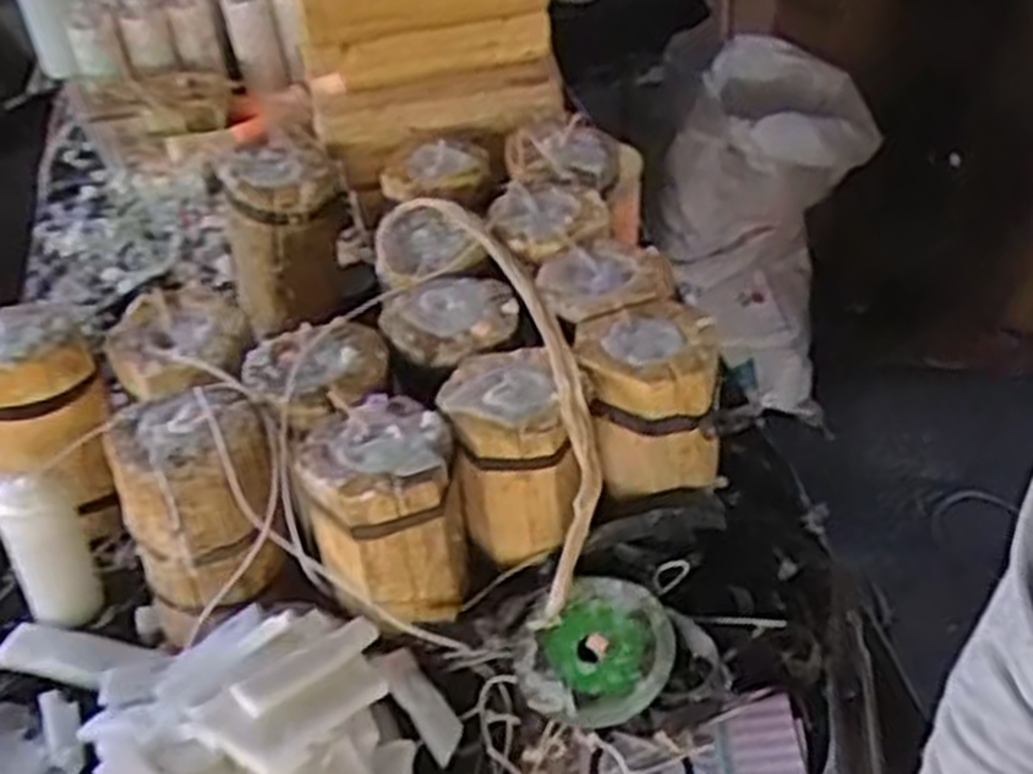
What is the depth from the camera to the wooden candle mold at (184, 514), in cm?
71.8
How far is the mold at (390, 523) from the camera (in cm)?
69.2
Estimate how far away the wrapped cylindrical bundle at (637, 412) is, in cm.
74.5
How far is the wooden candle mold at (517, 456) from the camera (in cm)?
72.1
